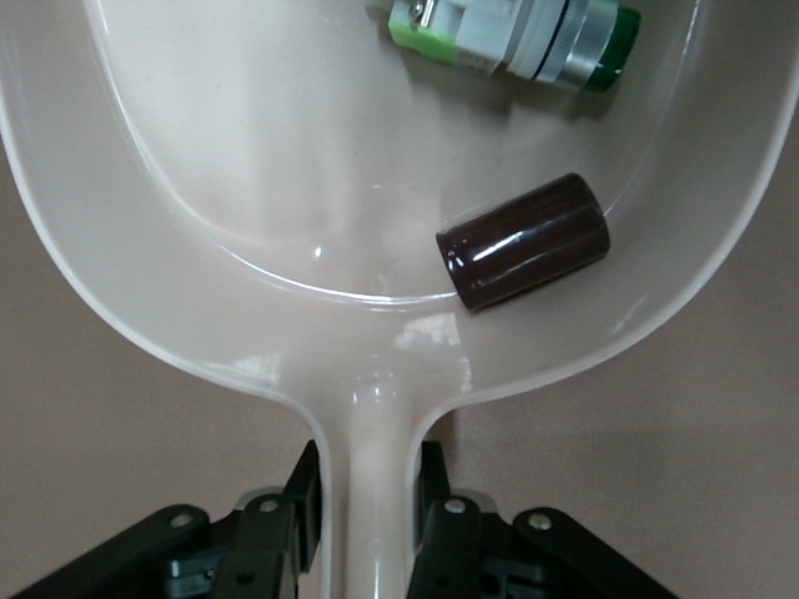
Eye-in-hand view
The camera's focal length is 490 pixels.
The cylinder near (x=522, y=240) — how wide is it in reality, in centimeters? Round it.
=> 3 centimeters
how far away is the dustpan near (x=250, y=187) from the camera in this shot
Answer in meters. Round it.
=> 0.19 meters
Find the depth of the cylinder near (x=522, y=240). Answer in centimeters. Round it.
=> 17 centimeters
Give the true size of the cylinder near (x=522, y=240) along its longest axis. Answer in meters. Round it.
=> 0.06 meters
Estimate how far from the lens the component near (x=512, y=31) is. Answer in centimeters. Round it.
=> 16 centimeters
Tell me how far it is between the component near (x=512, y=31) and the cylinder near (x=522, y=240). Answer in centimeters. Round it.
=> 7 centimeters
